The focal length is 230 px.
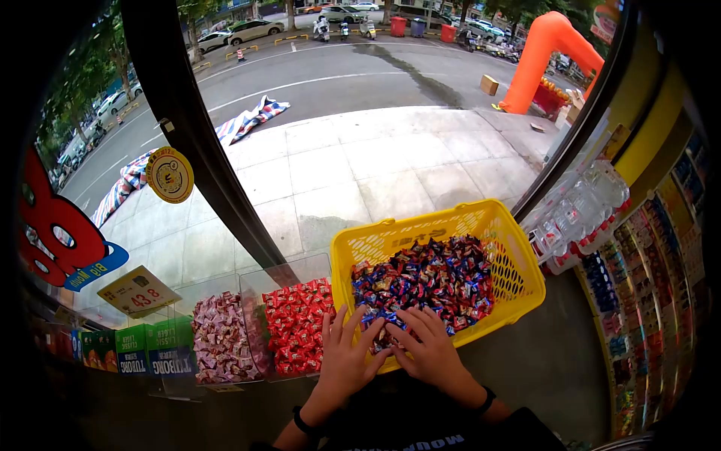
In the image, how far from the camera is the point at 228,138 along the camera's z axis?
3.096 m

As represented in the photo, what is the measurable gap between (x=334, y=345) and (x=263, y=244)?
0.379 meters

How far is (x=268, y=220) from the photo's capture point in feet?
6.398

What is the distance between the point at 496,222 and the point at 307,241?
5.003 feet

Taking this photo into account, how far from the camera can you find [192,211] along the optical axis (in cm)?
193.0

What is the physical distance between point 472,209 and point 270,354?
0.684m

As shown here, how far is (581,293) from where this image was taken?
1.840 metres

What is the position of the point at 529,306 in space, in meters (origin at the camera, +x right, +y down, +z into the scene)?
(0.376, 0.171, 0.426)

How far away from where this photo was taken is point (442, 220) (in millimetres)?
561

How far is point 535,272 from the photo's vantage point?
0.459m

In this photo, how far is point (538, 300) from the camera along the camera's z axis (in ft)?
1.402

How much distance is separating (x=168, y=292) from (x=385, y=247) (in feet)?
2.274

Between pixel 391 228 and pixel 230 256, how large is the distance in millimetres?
1772

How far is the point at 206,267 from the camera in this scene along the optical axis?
160.3 cm

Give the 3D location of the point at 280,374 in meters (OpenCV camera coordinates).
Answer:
(-0.246, 0.389, 0.518)

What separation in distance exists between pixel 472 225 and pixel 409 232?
0.698ft

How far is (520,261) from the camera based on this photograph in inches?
20.10

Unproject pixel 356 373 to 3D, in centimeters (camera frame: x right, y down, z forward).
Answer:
(-2.0, 22.0, 31.5)
